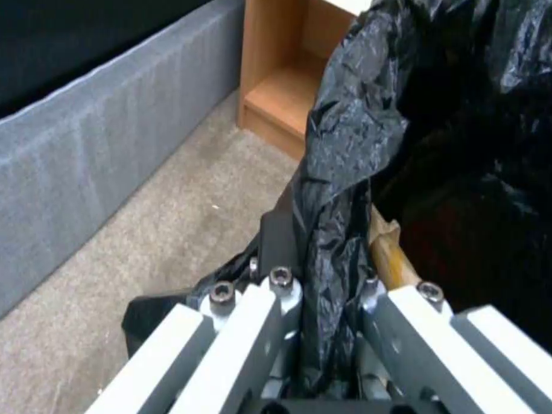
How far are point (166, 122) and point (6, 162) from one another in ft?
0.854

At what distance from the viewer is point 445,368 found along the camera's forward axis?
62mm

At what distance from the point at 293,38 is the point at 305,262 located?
0.769 metres

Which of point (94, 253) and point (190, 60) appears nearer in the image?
point (94, 253)

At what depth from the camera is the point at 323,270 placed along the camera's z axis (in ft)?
0.311

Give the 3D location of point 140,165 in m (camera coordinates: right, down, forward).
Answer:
(-0.248, -0.057, 0.537)

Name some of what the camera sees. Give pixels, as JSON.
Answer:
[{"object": "tan paper", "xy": [388, 256]}, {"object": "black bag", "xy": [350, 171]}]

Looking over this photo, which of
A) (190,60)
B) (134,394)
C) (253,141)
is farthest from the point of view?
(253,141)

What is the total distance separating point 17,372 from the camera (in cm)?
37.8

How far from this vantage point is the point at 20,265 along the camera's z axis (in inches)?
15.65

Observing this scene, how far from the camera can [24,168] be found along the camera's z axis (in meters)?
0.359

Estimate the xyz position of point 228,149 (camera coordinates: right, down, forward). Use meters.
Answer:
(-0.105, -0.096, 0.659)

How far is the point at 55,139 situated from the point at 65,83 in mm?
67

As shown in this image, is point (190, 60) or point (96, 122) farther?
point (190, 60)

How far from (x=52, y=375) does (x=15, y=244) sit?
0.137m

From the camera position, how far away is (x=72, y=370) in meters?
0.388

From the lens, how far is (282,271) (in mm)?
99

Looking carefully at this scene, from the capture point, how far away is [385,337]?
0.086 m
